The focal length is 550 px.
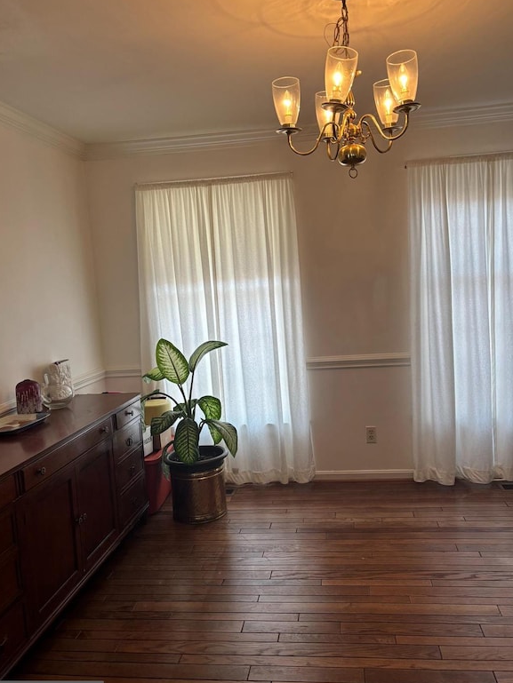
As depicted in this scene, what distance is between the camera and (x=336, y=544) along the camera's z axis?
3.21 metres

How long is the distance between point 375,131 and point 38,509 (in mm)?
3300

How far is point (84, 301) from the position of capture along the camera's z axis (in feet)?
13.3

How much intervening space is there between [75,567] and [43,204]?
2205 mm

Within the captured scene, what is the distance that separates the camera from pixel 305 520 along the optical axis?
3560 mm

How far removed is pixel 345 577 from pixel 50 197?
115 inches

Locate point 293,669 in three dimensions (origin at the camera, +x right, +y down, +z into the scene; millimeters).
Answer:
(151, 1321, 2226)

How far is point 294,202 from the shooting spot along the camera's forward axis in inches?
156

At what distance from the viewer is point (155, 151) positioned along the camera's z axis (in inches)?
161

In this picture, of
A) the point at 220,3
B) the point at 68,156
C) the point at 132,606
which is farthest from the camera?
the point at 68,156

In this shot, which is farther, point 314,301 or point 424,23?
point 314,301

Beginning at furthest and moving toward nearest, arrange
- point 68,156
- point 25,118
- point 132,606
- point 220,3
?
point 68,156 > point 25,118 > point 132,606 > point 220,3

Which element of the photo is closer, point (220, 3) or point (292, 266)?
point (220, 3)

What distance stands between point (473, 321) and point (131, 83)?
2616mm

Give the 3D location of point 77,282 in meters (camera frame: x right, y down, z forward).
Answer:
(-1.28, -0.42, 3.98)

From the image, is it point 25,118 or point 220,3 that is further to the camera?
point 25,118

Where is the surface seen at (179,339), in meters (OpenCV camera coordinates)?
(-0.58, -0.01, 4.17)

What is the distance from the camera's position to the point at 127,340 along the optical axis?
4301 mm

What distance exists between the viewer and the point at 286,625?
2500 mm

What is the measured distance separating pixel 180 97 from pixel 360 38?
111cm

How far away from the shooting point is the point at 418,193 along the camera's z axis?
380 cm

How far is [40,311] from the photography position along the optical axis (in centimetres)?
348

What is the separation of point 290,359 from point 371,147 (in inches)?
63.2
